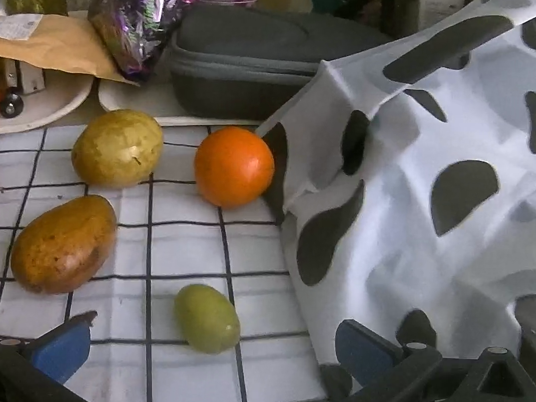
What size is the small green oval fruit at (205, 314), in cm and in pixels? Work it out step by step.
Physical span ≈ 3.6 cm
Edges: (192, 285), (222, 351)
Span in the image = √((222 - 192)² + (351 - 285)²) = 72 px
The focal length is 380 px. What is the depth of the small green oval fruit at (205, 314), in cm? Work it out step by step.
Depth = focal length × physical span / span in the image = 380 × 3.6 / 72 = 19.0 cm
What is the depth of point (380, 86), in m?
0.196
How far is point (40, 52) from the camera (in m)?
0.261
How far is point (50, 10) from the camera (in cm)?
34.0
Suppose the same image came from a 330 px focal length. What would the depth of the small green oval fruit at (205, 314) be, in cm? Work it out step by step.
Depth = focal length × physical span / span in the image = 330 × 3.6 / 72 = 16.5 cm
